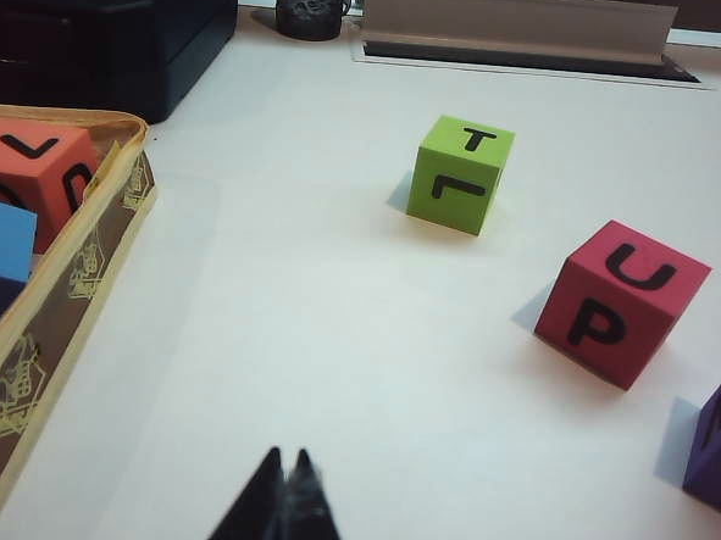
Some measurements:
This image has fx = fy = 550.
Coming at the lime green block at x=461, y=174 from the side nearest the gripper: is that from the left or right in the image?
left

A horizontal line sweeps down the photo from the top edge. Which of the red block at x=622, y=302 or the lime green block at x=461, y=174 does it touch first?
the lime green block

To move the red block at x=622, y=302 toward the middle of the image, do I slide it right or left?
left

